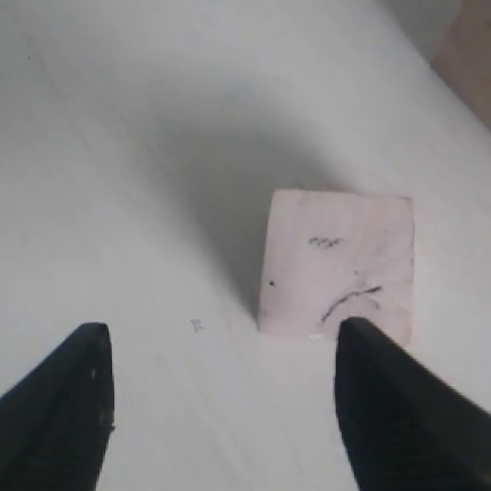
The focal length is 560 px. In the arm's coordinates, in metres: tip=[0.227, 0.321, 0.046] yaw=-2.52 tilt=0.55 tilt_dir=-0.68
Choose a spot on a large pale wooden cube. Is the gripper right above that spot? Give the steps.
Large pale wooden cube: at (338, 250)
Spot straight below the gripper: (252, 341)
Error right in the picture ≈ 0.028 m
Error up in the picture ≈ 0.028 m
Picture right, in the arm's axes = (cos(yaw), sin(yaw)) = (cos(-2.52), sin(-2.52)) = (-0.813, -0.582)
Picture up, in the arm's axes = (-sin(yaw), cos(yaw)) = (0.582, -0.813)
Move = error right × picture right + error up × picture up = 0.028 × (-0.813, -0.582) + 0.028 × (0.582, -0.813) = (-0.006, -0.039) m
New position = tip + move = (0.227, 0.321) + (-0.006, -0.039) = (0.221, 0.282) m
Length of the move = √((-0.006)² + (-0.039)²) = 0.039 m
Lined up (within 0.02 m)? 0.039 ≥ 0.02, so no
